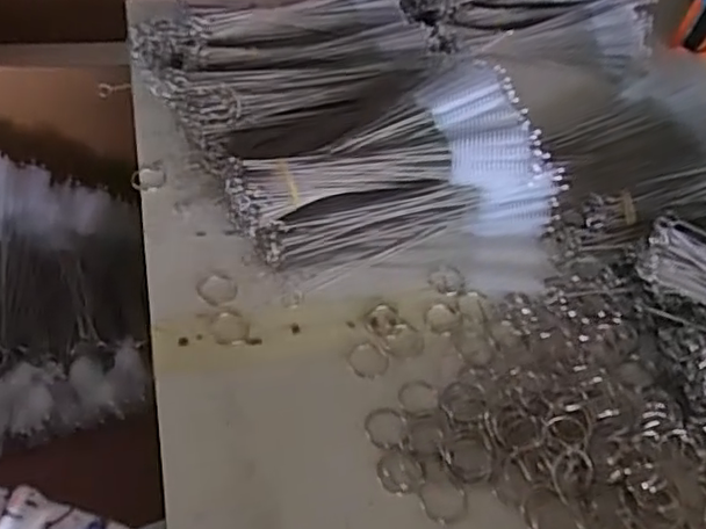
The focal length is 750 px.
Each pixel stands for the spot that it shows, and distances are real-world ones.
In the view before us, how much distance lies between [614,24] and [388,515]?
0.529 meters

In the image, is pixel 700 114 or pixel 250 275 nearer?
pixel 250 275

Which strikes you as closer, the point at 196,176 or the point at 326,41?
the point at 196,176

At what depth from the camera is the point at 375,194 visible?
1.659ft

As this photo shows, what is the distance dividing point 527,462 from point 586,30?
1.461 feet

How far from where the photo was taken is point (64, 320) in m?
0.751

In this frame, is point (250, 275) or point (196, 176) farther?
point (196, 176)

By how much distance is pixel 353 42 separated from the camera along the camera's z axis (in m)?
0.629

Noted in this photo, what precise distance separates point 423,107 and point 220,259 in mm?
173

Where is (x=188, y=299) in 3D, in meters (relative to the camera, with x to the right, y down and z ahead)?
(-0.102, 0.022, 0.465)

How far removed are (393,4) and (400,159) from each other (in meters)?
0.263

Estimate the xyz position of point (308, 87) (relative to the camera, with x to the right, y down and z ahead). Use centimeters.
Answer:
(-3.5, -14.0, 59.0)

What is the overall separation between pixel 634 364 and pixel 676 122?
0.852ft

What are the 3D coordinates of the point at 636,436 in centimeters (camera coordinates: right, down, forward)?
(15.5, 9.4, 40.8)

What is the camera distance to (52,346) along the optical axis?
2.396 ft

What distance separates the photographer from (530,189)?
50.6cm

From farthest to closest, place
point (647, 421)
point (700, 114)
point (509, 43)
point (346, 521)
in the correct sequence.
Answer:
point (509, 43) → point (700, 114) → point (647, 421) → point (346, 521)

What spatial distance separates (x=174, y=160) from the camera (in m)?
0.554

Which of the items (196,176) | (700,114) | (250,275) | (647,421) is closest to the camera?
(647,421)

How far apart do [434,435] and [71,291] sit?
0.492 m

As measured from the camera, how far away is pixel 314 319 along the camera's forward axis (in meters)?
0.460

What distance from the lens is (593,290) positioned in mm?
489

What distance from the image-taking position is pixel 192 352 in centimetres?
44.0
